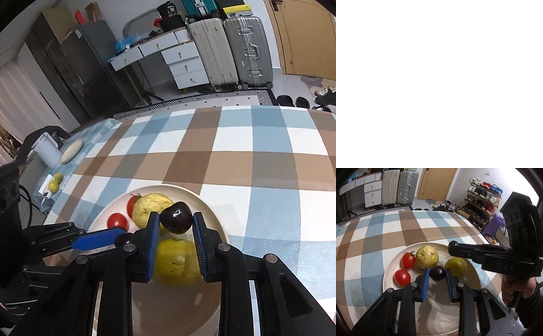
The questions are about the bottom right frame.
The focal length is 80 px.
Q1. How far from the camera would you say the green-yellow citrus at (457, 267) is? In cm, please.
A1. 16.2 centimetres

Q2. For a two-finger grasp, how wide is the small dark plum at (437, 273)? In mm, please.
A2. 25 millimetres

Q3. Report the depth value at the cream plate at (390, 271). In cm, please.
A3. 14.3 centimetres

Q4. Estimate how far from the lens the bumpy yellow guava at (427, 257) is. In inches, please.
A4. 6.3 inches

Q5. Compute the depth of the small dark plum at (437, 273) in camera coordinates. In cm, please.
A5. 12.2 centimetres

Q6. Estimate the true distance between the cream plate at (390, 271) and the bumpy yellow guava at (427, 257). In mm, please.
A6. 87 millimetres

